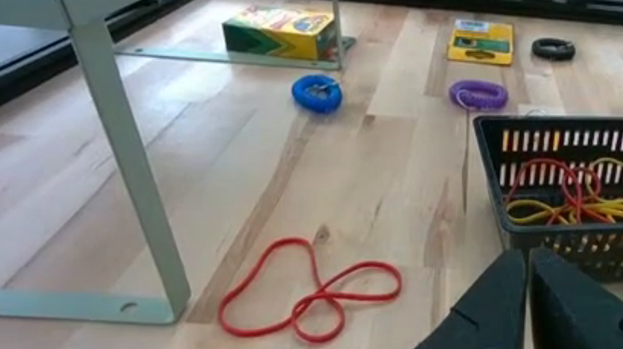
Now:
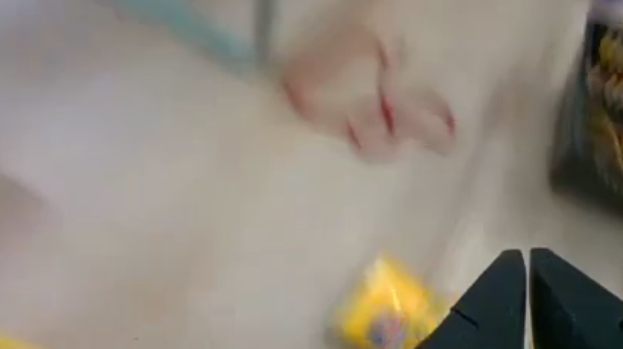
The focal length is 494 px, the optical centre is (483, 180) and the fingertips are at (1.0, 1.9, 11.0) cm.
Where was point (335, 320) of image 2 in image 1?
out of view
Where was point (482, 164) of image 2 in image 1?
[441, 296]
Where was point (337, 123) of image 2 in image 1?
[278, 327]
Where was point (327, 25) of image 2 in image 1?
[242, 247]
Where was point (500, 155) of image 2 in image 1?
[456, 278]
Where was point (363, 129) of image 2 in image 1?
[307, 320]
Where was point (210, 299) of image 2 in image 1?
out of view
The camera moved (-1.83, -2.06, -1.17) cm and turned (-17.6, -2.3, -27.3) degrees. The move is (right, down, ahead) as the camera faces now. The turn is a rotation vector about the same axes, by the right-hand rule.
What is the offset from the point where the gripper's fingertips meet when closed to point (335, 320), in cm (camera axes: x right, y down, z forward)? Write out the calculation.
Same point in image 1: out of view, so can't triangulate
Depth by eye ≈ 20.3 cm
Right of the camera = (x − centre x) × depth / focal length = (335 − 483) × 20.3 / 494 = -6.1 cm
Down from the camera = (y − centre y) × depth / focal length = (320 − 180) × 20.3 / 494 = 5.8 cm
Offset = (right, down, depth) − fingertips = (-6.1, 5.8, 20.3) − (1.0, 1.9, 11.0) = (-7.1, 3.9, 9.3) cm
Between the fingers? no
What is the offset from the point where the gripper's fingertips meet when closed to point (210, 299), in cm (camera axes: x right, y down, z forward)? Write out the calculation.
Same point in image 1: out of view, so can't triangulate
Depth by eye ≈ 18.8 cm
Right of the camera = (x − centre x) × depth / focal length = (210 − 483) × 18.8 / 494 = -10.4 cm
Down from the camera = (y − centre y) × depth / focal length = (299 − 180) × 18.8 / 494 = 4.5 cm
Offset = (right, down, depth) − fingertips = (-10.4, 4.5, 18.8) − (1.0, 1.9, 11.0) = (-11.4, 2.6, 7.8) cm
Between the fingers? no
